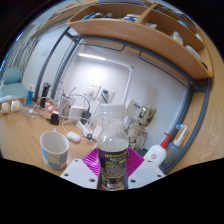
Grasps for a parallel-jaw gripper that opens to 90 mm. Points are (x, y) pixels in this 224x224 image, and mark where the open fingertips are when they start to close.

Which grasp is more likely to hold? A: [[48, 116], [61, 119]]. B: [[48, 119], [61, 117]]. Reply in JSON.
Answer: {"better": "A", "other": "slips"}

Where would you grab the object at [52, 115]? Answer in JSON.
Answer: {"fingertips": [[47, 116], [62, 120]]}

